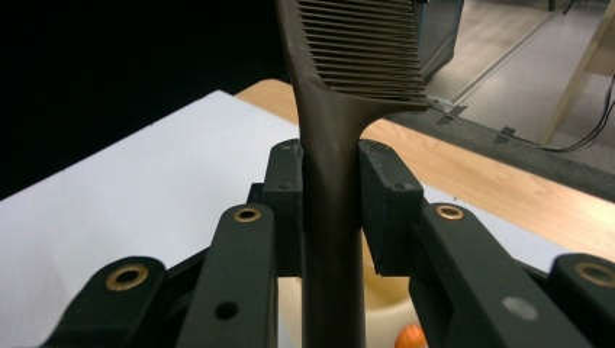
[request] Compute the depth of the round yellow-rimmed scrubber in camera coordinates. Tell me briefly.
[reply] No round yellow-rimmed scrubber in view, so I can't say.
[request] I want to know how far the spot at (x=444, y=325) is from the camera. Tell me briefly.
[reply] 6.4cm, roughly.
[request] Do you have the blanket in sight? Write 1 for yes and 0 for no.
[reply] 0
